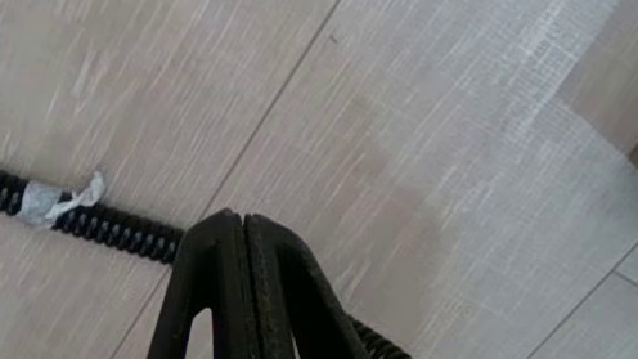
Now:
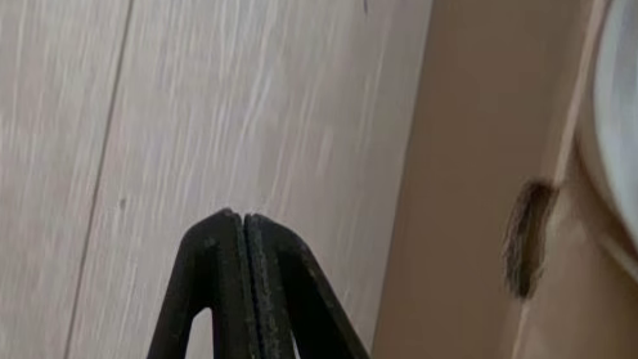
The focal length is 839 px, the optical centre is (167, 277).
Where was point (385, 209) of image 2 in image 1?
out of view
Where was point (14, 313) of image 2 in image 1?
out of view
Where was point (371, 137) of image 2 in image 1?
out of view
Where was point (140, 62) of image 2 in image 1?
out of view
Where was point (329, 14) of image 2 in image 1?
out of view
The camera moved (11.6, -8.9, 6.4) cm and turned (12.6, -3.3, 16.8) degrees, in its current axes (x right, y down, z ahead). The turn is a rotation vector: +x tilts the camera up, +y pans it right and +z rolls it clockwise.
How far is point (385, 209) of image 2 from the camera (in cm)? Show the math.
In image 1: out of view, so can't triangulate
Depth ~ 32.9 cm
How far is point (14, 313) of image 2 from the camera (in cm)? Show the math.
In image 1: out of view, so can't triangulate
Depth ~ 34.5 cm
